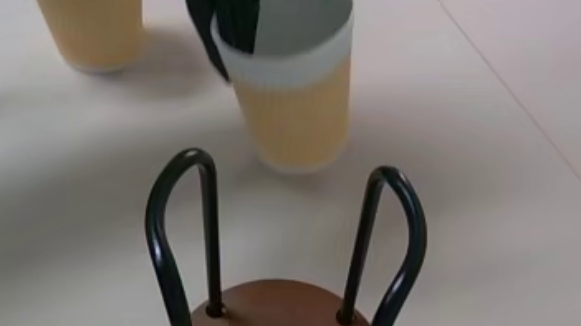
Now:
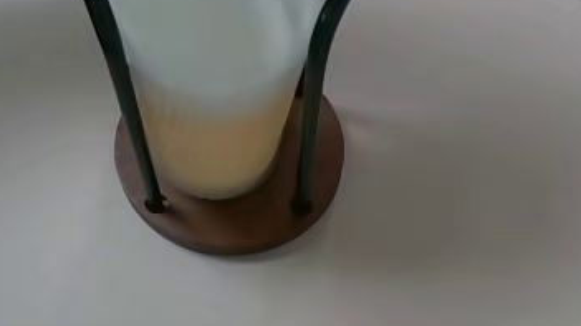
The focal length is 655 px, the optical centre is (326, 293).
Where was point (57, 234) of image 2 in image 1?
out of view
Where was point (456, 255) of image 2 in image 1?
out of view
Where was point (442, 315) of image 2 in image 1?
out of view
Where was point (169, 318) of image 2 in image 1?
out of view
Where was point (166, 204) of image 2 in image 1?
out of view
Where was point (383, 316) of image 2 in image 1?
out of view
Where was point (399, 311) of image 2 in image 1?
out of view
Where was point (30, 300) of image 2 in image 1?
out of view
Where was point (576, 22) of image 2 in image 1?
out of view
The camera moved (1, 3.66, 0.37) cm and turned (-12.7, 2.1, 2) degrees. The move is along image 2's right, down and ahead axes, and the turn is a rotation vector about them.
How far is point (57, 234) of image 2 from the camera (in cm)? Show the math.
Same point in image 1: out of view, so can't triangulate
Depth ≈ 28.2 cm
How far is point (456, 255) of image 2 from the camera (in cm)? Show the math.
Same point in image 1: out of view, so can't triangulate
Depth ≈ 30.0 cm
